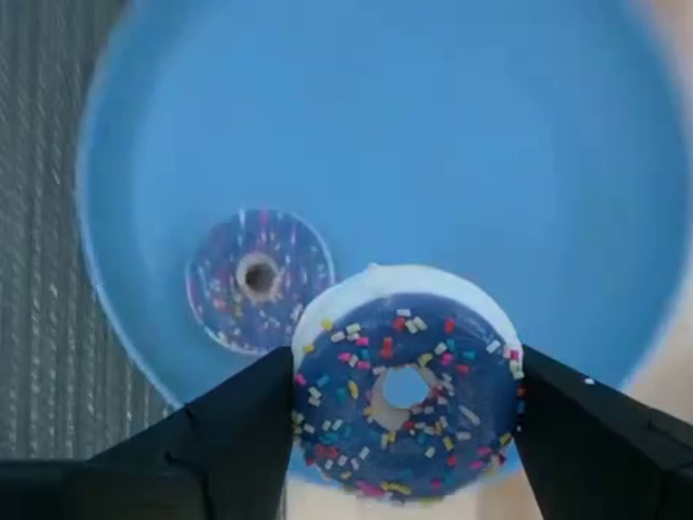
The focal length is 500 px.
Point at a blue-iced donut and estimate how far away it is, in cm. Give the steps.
Pixel: (260, 271)
Opposite edges: (212, 336), (297, 221)
Span in the image = sqrt((297 - 212)^2 + (336 - 221)^2) = 143 px
Real span: about 4.0 cm
Distance from the camera = focal length * real span / span in the image = 500 * 4.0 / 143 = 14.0 cm
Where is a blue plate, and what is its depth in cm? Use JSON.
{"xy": [457, 126], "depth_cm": 15.4}
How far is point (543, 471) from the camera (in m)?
0.09
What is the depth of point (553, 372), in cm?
8.9
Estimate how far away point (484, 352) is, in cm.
9.3
